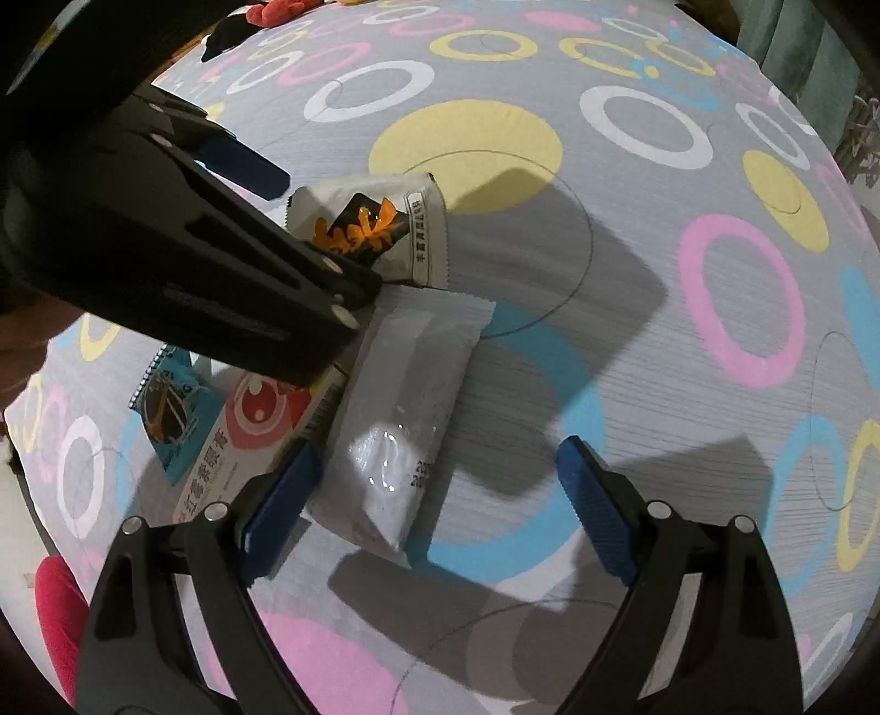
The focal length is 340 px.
Give me the range from the camera to the plain white packet. Answer in centimetres. Reply in plain English.
Answer: It's about 12.0 cm away.
Could you tell me the width of the plain white packet, in centimetres? Reply in plain English.
Answer: 3.7 cm, roughly.
